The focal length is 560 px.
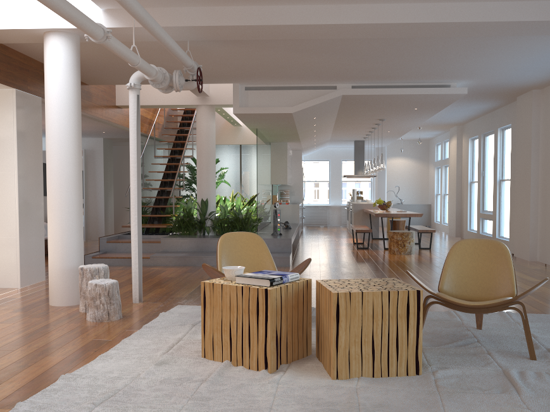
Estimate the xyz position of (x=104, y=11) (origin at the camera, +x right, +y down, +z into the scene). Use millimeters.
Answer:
(-1577, -1802, 5266)

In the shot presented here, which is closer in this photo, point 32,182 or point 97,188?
point 32,182

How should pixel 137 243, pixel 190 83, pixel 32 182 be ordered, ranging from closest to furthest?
1. pixel 137 243
2. pixel 190 83
3. pixel 32 182

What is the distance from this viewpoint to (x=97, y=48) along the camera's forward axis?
6341mm

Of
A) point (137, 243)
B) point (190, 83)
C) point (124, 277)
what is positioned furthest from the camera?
point (124, 277)

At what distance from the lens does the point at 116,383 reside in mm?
3207

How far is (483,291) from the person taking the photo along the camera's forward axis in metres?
4.12

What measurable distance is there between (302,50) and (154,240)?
435 centimetres

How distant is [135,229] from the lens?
218 inches

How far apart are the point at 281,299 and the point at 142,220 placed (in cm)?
759

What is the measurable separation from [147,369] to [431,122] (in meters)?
10.8

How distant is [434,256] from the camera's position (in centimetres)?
956

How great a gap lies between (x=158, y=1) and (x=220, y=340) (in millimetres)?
3145

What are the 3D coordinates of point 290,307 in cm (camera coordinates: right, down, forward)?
(10, 64, 354)

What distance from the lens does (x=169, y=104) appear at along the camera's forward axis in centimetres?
955

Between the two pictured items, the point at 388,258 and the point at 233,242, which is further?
the point at 388,258

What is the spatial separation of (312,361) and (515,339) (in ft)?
5.36

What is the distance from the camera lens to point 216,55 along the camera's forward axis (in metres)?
6.67

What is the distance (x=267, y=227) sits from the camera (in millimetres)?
11529

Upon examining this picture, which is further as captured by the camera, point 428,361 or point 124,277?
point 124,277

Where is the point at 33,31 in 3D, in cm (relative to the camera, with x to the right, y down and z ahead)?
(-229, -165, 540)

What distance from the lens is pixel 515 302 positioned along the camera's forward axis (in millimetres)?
3683

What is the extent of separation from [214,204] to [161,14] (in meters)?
4.76
